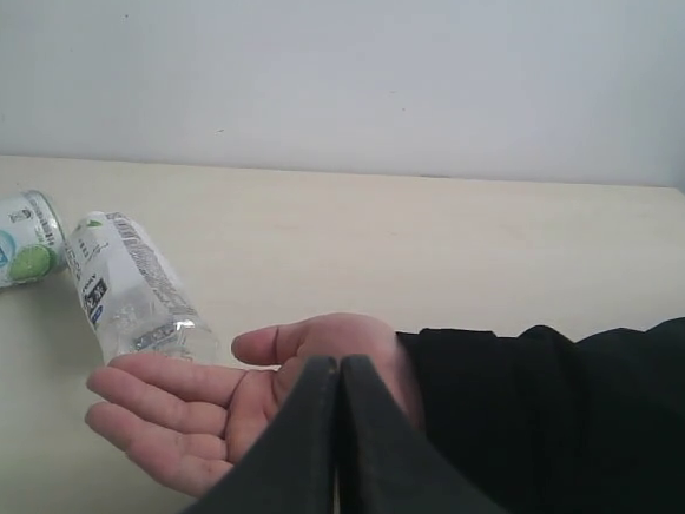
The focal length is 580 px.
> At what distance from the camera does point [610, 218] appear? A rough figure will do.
63 cm
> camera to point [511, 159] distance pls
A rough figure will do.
68 cm
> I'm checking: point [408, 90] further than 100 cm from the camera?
nope
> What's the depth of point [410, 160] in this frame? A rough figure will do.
69 cm
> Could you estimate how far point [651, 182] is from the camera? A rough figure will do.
70 cm
